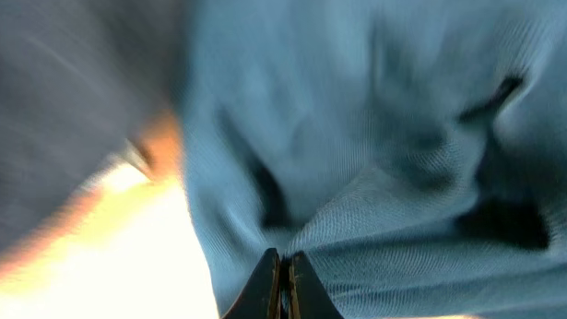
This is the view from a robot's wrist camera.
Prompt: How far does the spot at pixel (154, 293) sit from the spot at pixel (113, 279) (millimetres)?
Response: 23

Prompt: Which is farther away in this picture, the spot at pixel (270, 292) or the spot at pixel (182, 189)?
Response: spot at pixel (182, 189)

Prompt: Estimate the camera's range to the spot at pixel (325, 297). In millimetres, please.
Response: 64

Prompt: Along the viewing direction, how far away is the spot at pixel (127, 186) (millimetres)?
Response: 155

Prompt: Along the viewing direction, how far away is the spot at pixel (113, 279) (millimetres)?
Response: 162

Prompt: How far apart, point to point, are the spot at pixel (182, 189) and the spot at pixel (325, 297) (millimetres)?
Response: 112

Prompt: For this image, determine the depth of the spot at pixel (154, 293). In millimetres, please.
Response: 164

